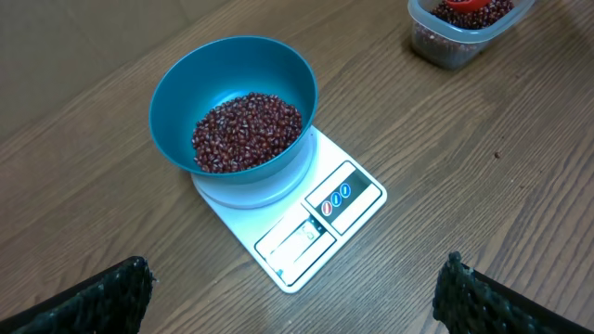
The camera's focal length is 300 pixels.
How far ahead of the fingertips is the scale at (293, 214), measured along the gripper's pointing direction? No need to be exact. roughly 20 cm
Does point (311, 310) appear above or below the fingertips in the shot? below
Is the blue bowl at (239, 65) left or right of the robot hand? left
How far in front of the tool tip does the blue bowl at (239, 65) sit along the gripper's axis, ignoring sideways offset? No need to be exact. roughly 30 cm
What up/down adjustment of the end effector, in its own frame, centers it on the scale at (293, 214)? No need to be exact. 11 cm down
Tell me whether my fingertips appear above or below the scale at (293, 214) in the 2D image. below
